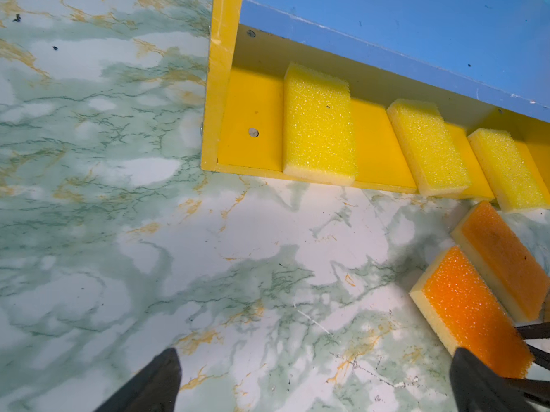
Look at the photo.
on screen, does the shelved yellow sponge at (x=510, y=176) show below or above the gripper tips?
above
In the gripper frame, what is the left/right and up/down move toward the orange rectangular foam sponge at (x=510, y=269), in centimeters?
right 22.6 and down 11.4
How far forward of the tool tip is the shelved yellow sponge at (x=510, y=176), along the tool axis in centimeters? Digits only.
28.4
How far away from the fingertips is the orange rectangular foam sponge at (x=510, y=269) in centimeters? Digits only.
31.4
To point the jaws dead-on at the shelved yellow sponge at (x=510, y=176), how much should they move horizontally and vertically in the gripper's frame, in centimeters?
right 26.7 and down 4.7
